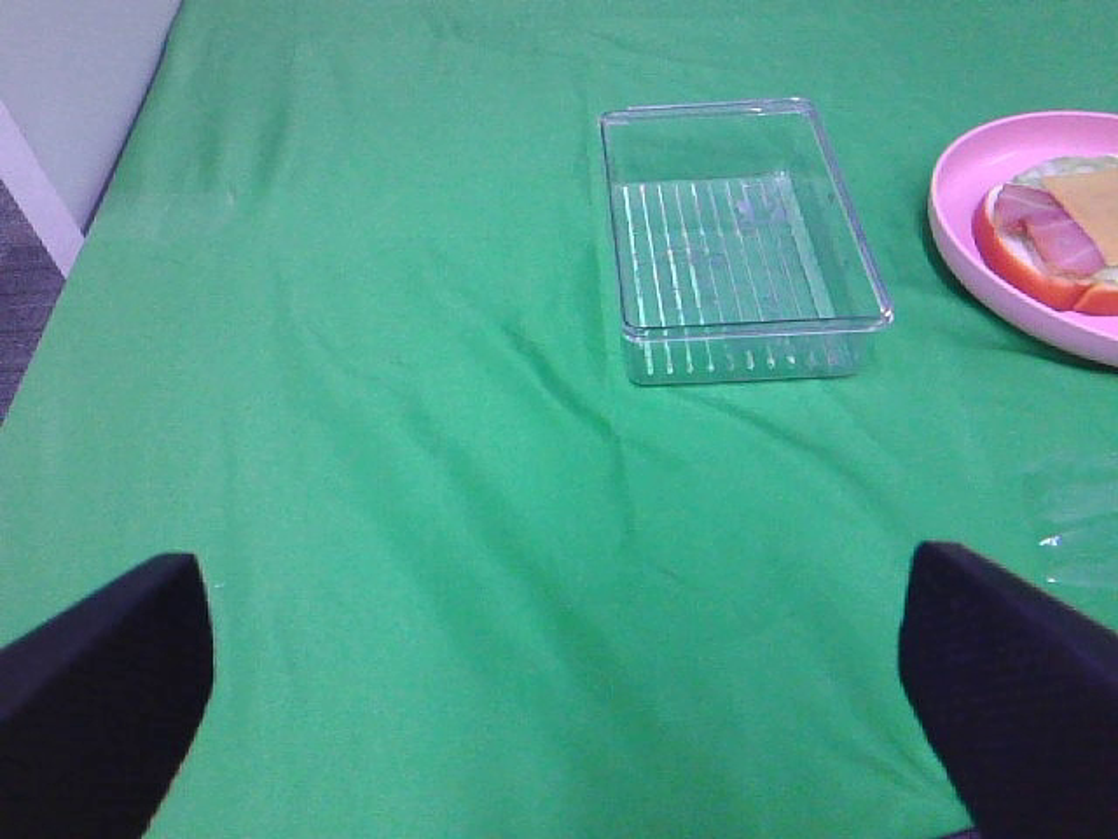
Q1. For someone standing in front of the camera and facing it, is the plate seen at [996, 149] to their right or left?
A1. Left.

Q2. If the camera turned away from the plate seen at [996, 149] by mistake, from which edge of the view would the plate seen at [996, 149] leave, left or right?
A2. Right.

